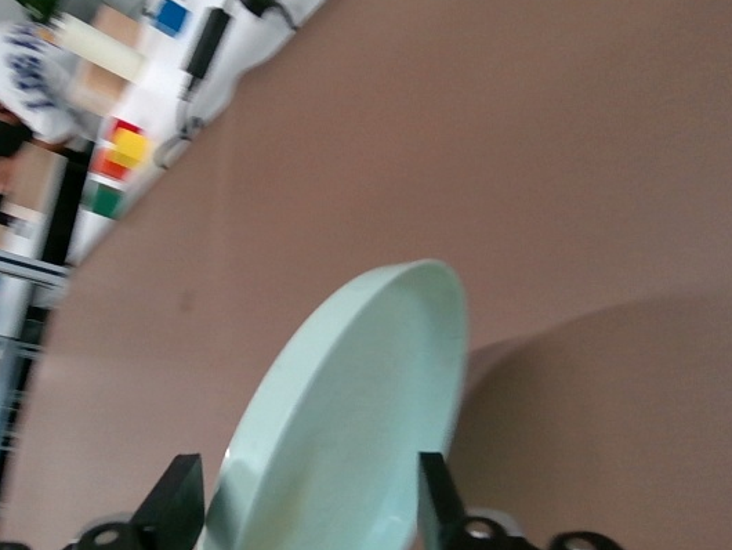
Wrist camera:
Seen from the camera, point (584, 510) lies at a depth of 23.6 centimetres.
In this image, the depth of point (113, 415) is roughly 68.8 centimetres.
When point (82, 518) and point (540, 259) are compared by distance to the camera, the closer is point (540, 259).
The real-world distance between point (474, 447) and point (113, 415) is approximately 56.7 centimetres.
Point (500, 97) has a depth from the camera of 34.3 centimetres.
